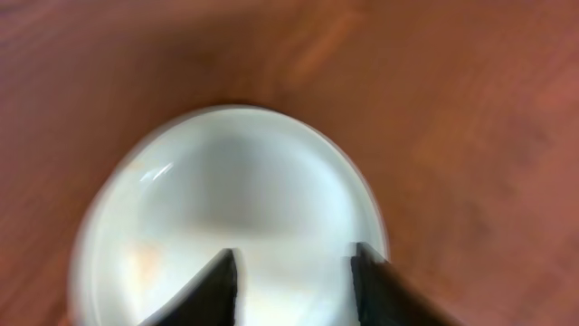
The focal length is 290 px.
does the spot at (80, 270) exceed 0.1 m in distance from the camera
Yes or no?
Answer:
Yes.
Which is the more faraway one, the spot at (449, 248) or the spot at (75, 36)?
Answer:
My answer is the spot at (75, 36).
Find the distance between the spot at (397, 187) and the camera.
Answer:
Its depth is about 0.217 m.
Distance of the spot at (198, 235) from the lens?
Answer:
It's roughly 0.213 m from the lens.
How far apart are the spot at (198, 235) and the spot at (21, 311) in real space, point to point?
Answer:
It comes to 0.136 m.
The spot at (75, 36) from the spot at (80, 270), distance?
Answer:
I'd say 0.210 m.
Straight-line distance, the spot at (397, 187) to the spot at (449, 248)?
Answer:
0.053 m
